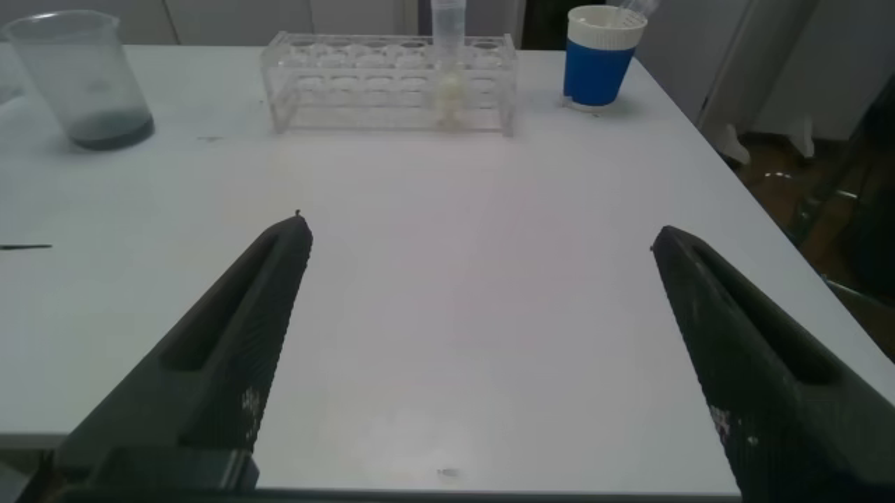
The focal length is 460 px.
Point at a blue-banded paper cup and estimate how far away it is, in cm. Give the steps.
Pixel: (602, 44)
Endpoints: (567, 56), (630, 60)
Span in pixels = √((630 - 567)² + (60 - 56)²) = 63 px
Real span ≈ 6.2 cm
Depth = focal length · real span / span in pixels = 460 · 6.2 / 63 = 45.3 cm
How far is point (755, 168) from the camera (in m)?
1.66
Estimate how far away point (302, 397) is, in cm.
24.2
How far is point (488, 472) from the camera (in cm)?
21.4
